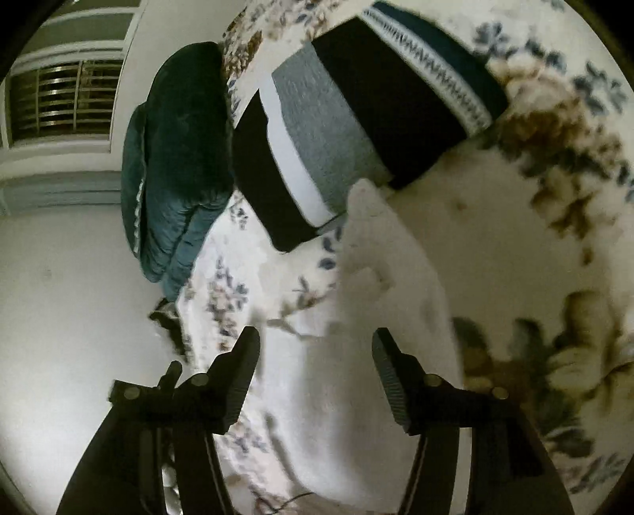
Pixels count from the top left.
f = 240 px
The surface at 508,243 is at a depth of 159 mm.
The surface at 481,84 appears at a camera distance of 130 mm.
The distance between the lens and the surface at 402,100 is 174 mm.
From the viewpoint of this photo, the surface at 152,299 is 1645 mm away.
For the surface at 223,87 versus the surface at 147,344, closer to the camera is the surface at 223,87.
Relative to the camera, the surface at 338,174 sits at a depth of 236 mm.
